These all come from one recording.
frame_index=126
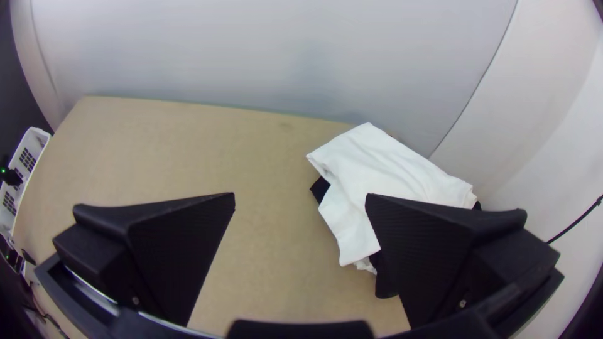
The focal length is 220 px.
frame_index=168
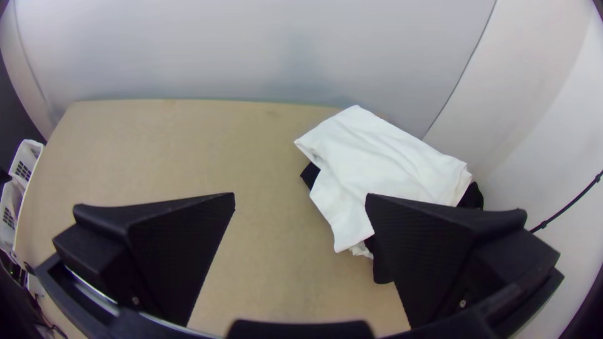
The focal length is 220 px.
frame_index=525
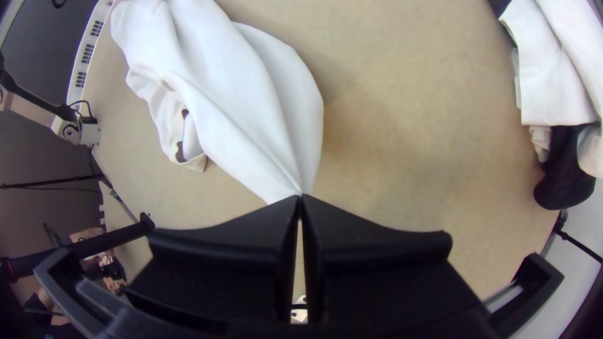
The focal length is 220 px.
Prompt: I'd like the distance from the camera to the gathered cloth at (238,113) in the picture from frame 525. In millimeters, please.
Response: 138 millimeters

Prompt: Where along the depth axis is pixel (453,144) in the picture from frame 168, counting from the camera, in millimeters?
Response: 769 millimeters

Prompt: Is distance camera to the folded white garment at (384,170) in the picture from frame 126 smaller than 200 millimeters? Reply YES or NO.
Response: NO

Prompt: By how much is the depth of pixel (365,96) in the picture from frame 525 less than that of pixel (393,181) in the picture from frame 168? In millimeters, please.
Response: 106 millimeters

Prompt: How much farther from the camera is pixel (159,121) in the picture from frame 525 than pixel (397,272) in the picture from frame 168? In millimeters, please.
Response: 168 millimeters

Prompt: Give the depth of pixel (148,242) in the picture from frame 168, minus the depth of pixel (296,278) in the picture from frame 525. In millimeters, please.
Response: -179 millimeters

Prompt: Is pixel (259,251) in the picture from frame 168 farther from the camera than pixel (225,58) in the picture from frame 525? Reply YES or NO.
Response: YES

